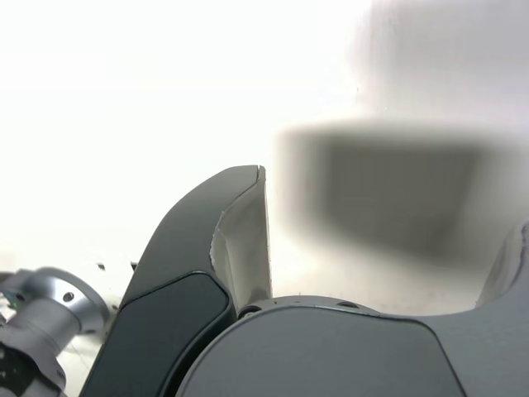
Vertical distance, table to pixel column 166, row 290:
15.0 centimeters
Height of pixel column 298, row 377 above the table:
16.4 centimeters
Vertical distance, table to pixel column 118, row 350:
16.4 centimeters
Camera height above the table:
19.1 centimeters
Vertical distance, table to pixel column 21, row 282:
1.8 centimeters
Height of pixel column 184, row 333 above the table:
15.9 centimeters
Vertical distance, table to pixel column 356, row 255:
0.0 centimeters
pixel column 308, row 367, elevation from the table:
16.2 centimeters
